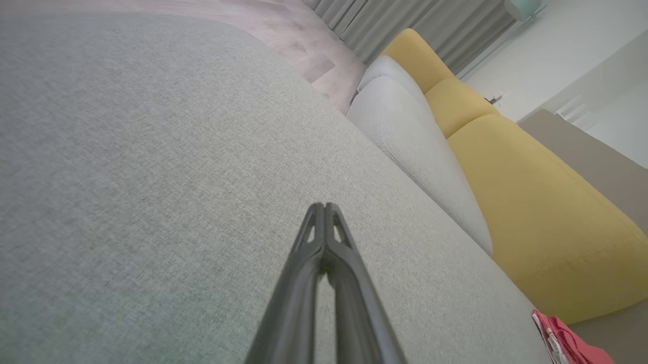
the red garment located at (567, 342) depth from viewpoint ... 15.4 inches
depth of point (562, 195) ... 30.0 inches
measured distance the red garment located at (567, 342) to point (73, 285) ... 24.9 inches
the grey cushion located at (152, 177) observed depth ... 5.7 inches
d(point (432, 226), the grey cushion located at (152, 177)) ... 13.6 inches
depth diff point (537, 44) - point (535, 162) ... 44.7 inches
